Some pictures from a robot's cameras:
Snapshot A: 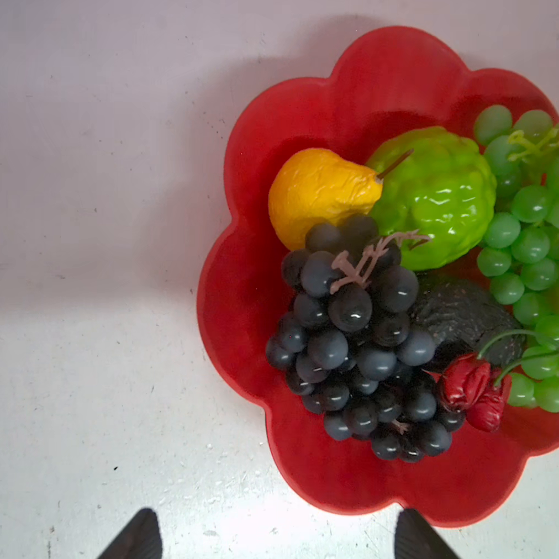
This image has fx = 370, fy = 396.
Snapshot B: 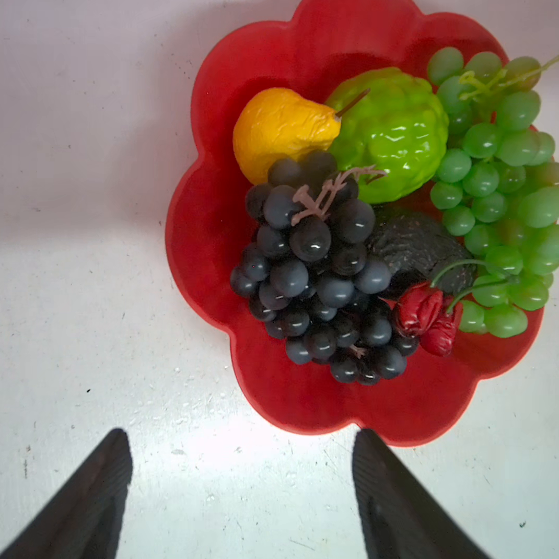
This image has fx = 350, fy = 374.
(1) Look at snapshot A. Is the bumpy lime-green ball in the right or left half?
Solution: right
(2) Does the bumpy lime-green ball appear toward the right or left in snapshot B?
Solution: right
